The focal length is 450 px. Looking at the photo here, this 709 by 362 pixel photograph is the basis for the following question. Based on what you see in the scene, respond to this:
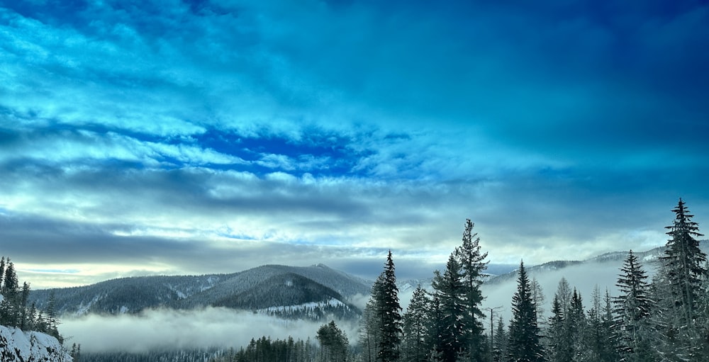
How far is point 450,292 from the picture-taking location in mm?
40875

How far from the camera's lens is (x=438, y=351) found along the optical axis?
41.1 m

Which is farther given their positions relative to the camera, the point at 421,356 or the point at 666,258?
the point at 421,356

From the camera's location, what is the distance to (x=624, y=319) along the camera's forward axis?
5516 cm

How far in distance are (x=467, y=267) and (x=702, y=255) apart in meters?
19.5

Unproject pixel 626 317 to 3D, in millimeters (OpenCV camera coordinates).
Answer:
(31589, 15815, 52625)

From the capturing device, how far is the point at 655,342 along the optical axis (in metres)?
42.3

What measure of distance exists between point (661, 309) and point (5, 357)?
202ft

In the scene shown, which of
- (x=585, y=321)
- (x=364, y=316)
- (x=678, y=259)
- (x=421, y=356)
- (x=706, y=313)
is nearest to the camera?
(x=706, y=313)

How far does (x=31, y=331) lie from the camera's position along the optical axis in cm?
5888

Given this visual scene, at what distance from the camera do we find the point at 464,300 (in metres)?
40.2

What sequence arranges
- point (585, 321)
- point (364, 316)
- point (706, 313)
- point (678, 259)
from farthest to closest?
point (364, 316) > point (585, 321) > point (678, 259) > point (706, 313)

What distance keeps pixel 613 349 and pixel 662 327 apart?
13.9 metres

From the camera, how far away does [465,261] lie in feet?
133

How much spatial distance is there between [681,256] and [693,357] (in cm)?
886

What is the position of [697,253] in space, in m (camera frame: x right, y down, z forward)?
(28.10, 5.93, 37.12)

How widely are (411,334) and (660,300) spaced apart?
27.1m

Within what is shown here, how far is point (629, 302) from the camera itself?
51.0 metres

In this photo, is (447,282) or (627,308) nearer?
(447,282)

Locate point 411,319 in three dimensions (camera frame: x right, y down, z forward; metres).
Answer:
(6.96, 16.86, 55.25)

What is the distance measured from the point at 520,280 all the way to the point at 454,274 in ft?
74.3

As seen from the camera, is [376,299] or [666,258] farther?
[376,299]

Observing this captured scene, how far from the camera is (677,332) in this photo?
3769cm
